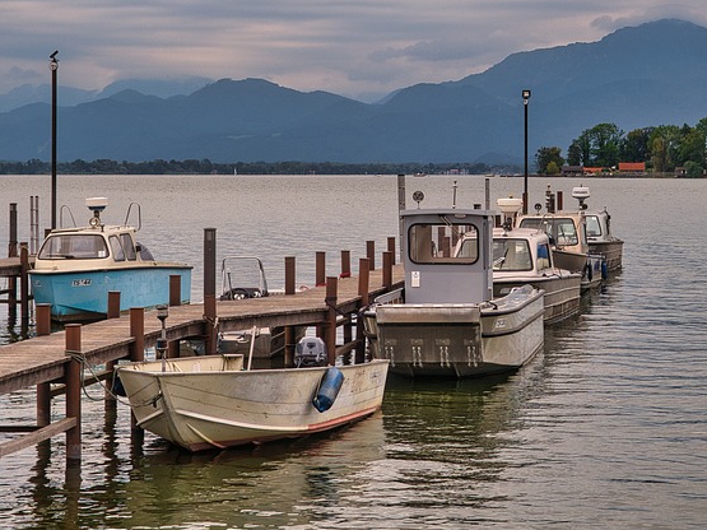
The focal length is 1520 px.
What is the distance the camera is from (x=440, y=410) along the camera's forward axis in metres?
24.8

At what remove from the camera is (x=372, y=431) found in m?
22.7

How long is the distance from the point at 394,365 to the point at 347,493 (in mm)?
7465

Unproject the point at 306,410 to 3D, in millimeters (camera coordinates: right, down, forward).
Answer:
(-654, 2024, 21036)

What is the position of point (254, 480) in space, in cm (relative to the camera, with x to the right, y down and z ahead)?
(-127, 276, 1940)

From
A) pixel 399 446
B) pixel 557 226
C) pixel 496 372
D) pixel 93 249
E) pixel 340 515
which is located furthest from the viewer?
pixel 557 226

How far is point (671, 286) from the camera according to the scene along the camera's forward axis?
50.0 m

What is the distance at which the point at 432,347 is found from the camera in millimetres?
26084

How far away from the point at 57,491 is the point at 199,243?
195 feet

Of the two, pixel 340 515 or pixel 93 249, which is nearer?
pixel 340 515

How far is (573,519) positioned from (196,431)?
203 inches

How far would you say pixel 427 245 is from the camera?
1109 inches

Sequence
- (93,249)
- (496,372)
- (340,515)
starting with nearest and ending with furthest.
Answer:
(340,515)
(496,372)
(93,249)

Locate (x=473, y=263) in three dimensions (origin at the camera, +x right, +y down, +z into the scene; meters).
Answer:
(2.20, -0.04, 27.80)

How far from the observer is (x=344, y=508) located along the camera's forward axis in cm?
1819

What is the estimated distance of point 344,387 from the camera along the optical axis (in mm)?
21938

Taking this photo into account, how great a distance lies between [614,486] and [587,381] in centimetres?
872

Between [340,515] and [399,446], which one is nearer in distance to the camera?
[340,515]

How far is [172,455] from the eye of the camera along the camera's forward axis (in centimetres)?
2055

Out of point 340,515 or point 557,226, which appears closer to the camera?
point 340,515

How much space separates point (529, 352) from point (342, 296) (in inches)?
150

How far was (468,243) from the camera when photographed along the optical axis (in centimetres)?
2810

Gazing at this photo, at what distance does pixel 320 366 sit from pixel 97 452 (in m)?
3.36
